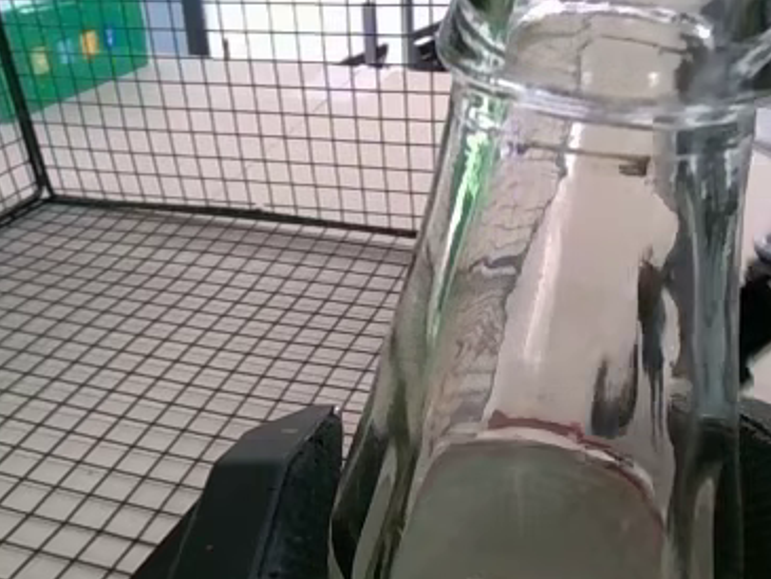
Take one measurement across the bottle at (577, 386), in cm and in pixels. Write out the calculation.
Actual size ~ 3.7 cm
Opposite edges: (380, 367), (735, 402)
Size in the image = sqrt((735 - 380)**2 + (402 - 367)**2) = 357 px
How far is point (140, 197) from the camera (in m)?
0.459
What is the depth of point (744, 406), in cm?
9.1
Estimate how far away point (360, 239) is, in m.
0.416
